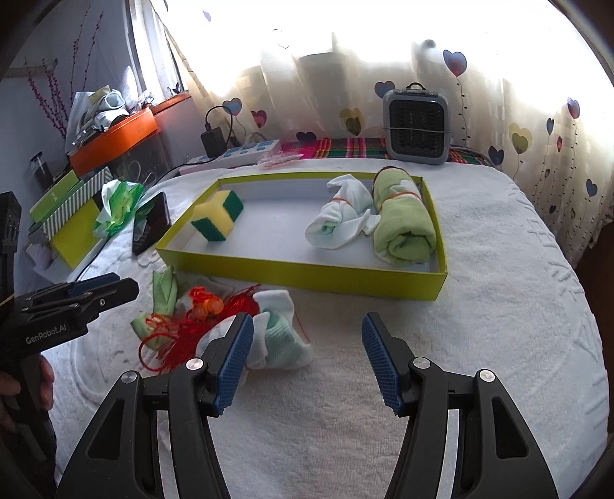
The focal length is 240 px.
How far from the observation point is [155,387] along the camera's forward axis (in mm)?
63

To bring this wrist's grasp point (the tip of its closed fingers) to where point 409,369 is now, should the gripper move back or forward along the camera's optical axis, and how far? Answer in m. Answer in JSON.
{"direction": "back", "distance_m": 0.059}

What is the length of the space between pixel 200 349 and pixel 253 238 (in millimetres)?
135

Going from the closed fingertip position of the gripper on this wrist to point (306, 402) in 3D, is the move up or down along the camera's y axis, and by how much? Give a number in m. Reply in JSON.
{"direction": "down", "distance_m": 0.057}

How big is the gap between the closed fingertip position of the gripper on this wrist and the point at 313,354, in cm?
4.2

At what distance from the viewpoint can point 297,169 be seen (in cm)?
36.5

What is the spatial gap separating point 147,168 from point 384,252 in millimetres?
675

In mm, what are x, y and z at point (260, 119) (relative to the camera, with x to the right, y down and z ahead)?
(-109, -339, 505)

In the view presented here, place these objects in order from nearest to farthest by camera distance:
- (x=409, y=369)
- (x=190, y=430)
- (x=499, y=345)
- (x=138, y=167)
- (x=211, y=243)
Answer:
(x=190, y=430)
(x=409, y=369)
(x=499, y=345)
(x=211, y=243)
(x=138, y=167)

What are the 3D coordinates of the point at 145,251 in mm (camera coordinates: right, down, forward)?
(-233, -9, 288)

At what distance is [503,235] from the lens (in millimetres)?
199

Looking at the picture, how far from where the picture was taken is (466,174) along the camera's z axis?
0.296 meters

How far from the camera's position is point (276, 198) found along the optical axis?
304 mm

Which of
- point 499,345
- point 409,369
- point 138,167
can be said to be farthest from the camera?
point 138,167

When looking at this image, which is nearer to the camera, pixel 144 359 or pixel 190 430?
pixel 190 430

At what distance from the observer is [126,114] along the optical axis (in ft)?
1.253

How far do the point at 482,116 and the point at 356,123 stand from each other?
0.299 meters

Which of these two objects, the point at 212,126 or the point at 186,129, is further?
the point at 186,129

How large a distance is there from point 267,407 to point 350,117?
1.778 ft

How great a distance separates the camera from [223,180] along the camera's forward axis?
314 mm

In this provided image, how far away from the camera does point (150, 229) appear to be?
306mm

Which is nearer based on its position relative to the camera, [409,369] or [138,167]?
[409,369]

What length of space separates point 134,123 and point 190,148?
20.4 centimetres

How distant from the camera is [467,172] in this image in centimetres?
30.0

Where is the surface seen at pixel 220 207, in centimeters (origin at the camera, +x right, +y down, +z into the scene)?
(-9.4, -5.5, 24.7)

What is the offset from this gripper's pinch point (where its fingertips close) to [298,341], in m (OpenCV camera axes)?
(-0.005, 0.015, 0.011)

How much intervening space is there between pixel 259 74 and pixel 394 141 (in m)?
0.350
